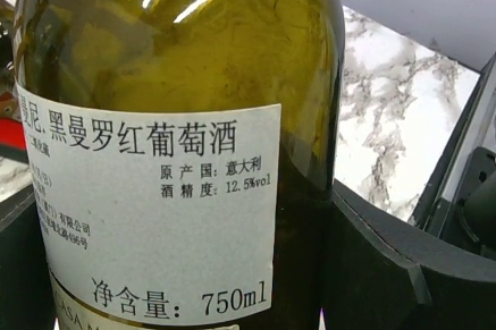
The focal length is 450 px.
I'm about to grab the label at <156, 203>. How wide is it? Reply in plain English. Just about 0.051 metres.
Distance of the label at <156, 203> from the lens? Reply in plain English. 0.079 metres, roughly.
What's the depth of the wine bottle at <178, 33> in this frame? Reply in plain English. It's about 0.072 metres away.
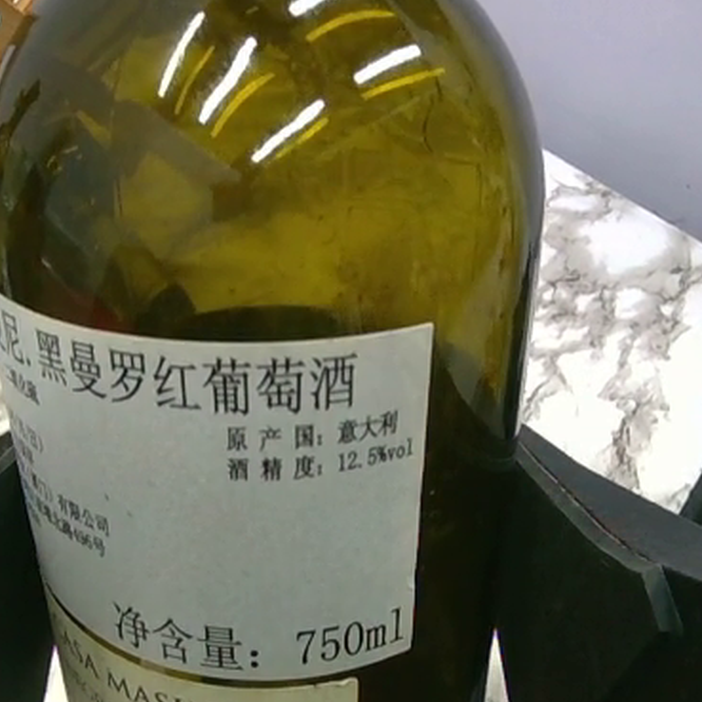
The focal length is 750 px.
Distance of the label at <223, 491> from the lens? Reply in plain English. 0.083 metres, roughly.
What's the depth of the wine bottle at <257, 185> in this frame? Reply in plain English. It's about 0.074 metres away.
